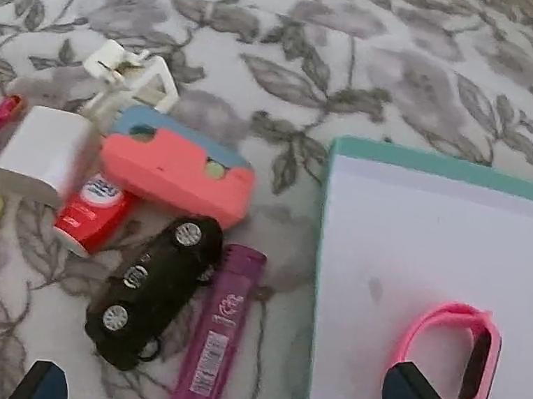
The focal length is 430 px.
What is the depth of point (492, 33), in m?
0.291
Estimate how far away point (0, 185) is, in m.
0.214
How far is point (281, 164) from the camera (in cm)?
22.4
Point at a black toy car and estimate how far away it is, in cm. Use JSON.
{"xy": [147, 291], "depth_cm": 16.5}
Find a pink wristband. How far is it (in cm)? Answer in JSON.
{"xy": [454, 313], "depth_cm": 17.6}
